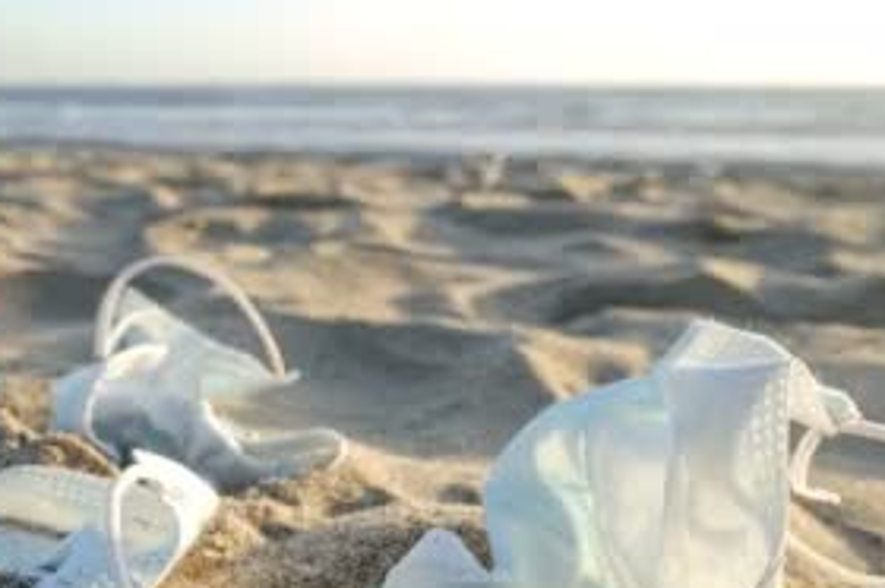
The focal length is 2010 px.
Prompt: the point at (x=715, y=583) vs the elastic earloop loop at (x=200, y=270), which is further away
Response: elastic earloop loop at (x=200, y=270)

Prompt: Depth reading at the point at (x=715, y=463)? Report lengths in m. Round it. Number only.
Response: 0.50

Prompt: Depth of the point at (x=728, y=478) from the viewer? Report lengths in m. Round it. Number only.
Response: 0.50

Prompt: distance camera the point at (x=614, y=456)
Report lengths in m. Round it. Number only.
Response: 0.54

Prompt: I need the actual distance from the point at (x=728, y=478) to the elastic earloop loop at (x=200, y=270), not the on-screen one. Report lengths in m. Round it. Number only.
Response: 0.24

